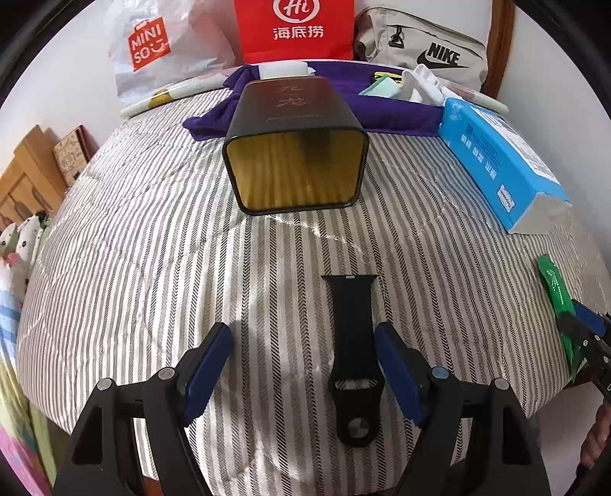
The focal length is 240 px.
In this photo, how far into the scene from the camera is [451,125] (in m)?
0.18

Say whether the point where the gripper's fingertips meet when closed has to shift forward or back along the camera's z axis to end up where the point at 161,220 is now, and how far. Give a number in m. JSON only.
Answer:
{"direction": "forward", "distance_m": 0.028}

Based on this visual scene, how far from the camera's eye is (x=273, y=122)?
108 mm

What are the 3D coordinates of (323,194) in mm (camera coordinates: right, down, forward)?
(14, -46, 147)

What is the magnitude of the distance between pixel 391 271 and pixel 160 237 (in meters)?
0.16

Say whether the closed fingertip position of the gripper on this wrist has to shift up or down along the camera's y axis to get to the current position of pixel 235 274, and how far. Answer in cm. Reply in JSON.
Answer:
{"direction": "up", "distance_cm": 3.0}

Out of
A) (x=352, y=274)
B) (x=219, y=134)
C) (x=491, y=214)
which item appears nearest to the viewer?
(x=352, y=274)

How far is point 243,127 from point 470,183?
0.21m

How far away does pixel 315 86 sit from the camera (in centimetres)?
14.1

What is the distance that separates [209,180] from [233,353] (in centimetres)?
14.3

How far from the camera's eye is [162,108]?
0.998 ft

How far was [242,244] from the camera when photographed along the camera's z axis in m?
0.14

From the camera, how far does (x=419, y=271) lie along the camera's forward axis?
0.13 meters

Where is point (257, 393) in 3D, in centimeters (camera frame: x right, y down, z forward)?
(-2.2, 6.4, 10.3)

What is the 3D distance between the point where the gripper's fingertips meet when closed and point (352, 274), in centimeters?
4.2

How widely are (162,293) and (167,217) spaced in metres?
0.07

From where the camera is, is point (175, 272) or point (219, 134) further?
point (219, 134)

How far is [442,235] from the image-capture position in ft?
0.48

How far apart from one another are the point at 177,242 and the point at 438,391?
0.17 m

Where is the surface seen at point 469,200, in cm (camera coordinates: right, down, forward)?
(14.8, -5.8, 16.4)

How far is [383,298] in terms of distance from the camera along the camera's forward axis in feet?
0.41

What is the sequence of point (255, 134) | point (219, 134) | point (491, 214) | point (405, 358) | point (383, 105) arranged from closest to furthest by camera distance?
point (405, 358), point (255, 134), point (491, 214), point (383, 105), point (219, 134)

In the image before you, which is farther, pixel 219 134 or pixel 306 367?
pixel 219 134

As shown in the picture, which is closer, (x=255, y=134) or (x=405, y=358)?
(x=405, y=358)

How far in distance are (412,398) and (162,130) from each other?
38.5 centimetres

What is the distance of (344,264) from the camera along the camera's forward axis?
0.14 metres

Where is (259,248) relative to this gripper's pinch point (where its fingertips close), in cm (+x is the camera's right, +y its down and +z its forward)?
(-2.6, -4.5, 1.3)
